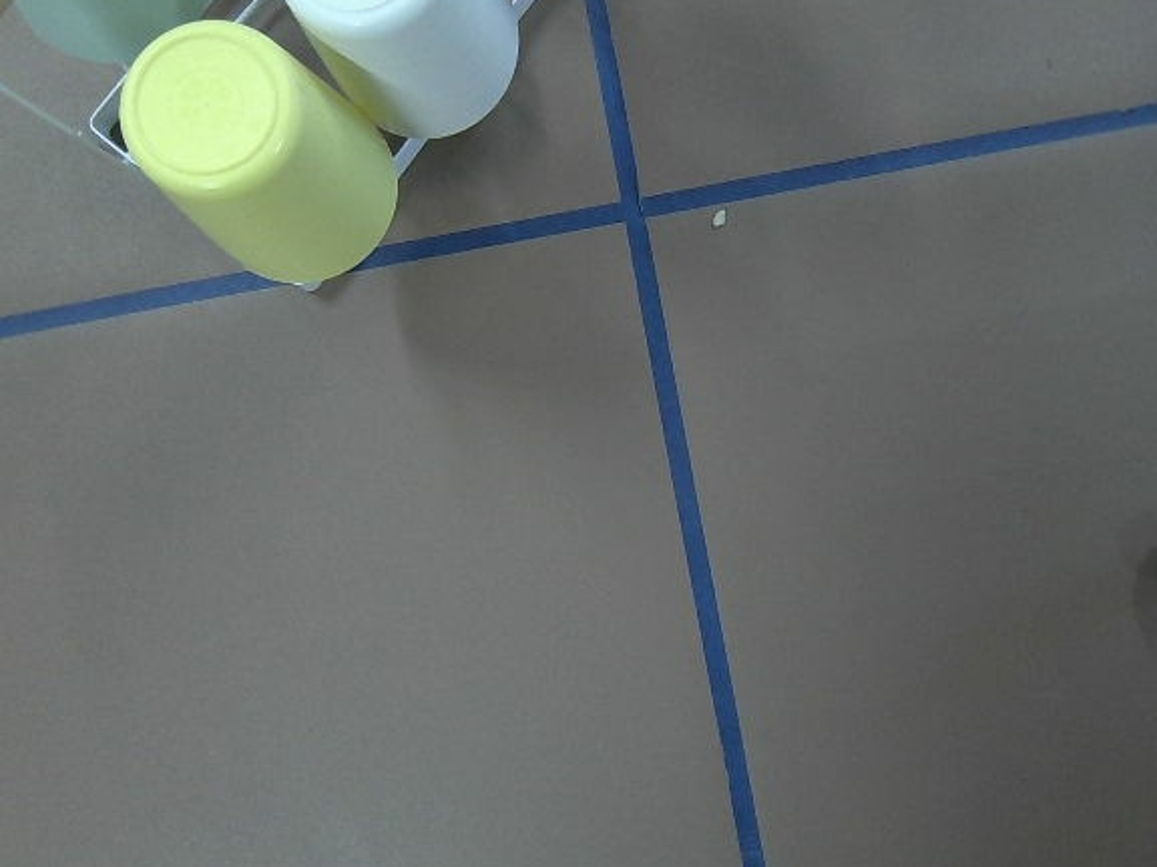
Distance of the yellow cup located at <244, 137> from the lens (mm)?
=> That's 282 millimeters.
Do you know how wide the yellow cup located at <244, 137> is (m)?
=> The yellow cup located at <244, 137>: about 0.061 meters.
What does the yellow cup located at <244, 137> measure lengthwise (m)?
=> My estimate is 0.098 meters.
